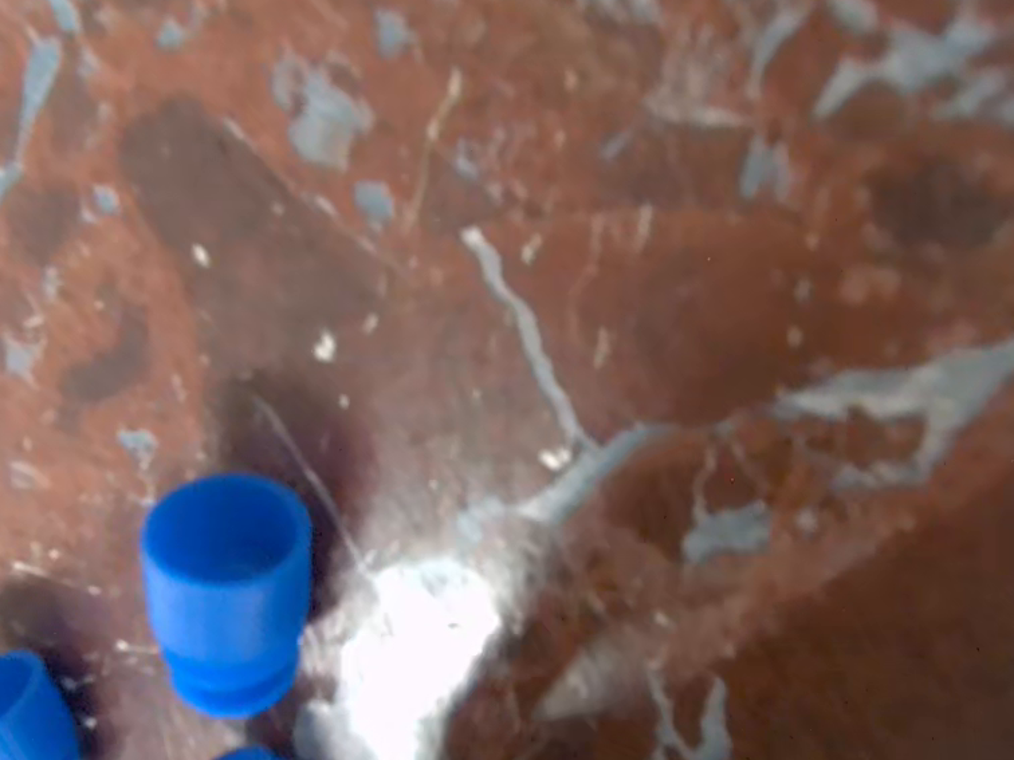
<question>Is the blue stopper at [228, 531] more than 29 mm wide, edge to edge?
[a] Yes
[b] No</question>
<answer>b</answer>
<question>depth of the blue stopper at [228, 531]
[a] 135 mm
[b] 85 mm
[c] 216 mm</question>
<answer>b</answer>
<question>Estimate the actual length of the blue stopper at [228, 531].</question>
<answer>23 mm</answer>
